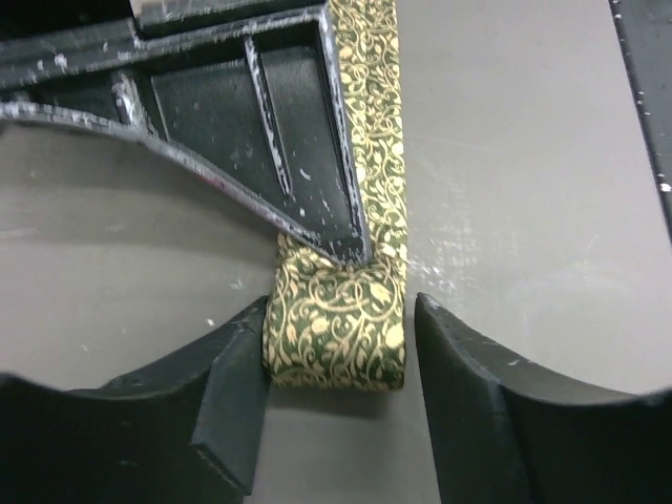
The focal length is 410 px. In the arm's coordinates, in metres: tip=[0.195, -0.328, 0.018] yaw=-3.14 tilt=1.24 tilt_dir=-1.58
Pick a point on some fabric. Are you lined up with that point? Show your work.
Fabric: at (334, 317)
Spot straight below the gripper: (344, 305)
Gap right in the picture ~ -0.004 m
Gap up in the picture ~ -0.009 m
Picture right, in the arm's axes = (cos(yaw), sin(yaw)) = (cos(-3.14), sin(-3.14)) = (-1.000, -0.002)
Picture up, in the arm's axes = (-sin(yaw), cos(yaw)) = (0.002, -1.000)
Move = gap right * picture right + gap up * picture up = -0.004 * (-1.000, -0.002) + (-0.009) * (0.002, -1.000) = (0.004, 0.009) m
Goal = tip + move = (0.195, -0.328) + (0.004, 0.009) = (0.199, -0.319) m
Length of the move = sqrt(0.004**2 + 0.009**2) = 0.010 m
Lined up (within 0.02 m)? 0.010 < 0.02, so yes
